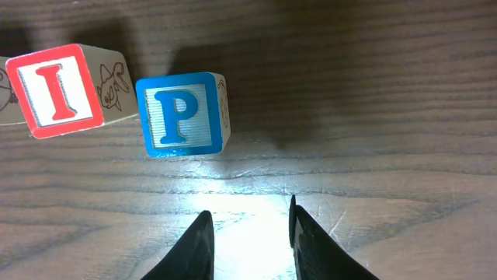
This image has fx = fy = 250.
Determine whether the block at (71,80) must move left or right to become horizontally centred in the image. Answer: Right.
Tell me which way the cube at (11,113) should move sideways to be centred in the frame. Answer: Right.
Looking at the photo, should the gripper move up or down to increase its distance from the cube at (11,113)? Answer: Down.
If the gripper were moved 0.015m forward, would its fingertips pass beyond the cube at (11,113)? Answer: No.
